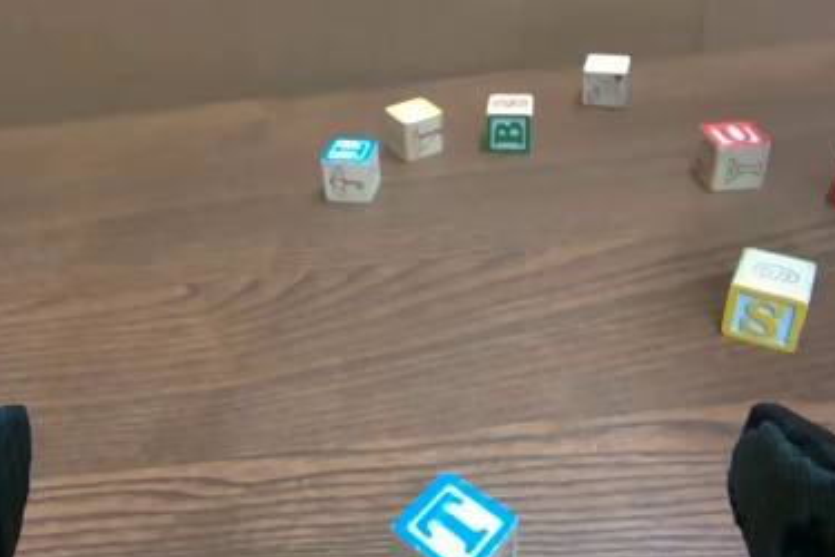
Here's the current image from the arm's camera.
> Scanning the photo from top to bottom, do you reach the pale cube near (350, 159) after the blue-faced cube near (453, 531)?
No.
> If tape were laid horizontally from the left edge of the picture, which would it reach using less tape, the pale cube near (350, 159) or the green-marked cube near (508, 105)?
The pale cube.
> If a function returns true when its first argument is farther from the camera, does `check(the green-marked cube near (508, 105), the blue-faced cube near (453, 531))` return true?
Yes.
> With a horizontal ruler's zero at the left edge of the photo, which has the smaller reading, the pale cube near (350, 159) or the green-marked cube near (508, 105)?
The pale cube.
